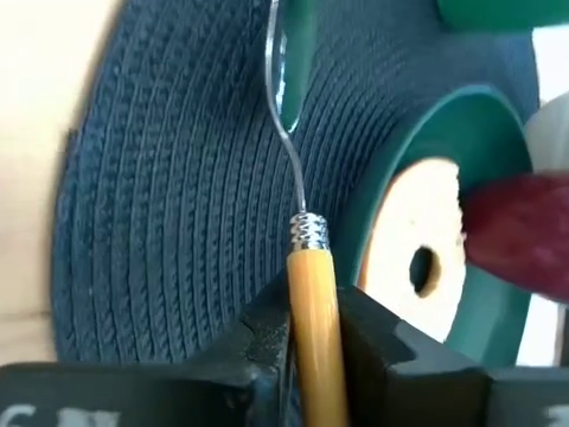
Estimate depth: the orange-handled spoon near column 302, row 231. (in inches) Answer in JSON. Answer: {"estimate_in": 3.4}
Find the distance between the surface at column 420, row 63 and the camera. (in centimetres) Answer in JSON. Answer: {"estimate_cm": 20.3}
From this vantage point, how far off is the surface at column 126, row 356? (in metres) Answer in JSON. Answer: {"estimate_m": 0.109}
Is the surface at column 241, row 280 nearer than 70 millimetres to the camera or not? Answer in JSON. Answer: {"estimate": false}
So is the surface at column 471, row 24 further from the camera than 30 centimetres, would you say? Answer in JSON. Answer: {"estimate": false}
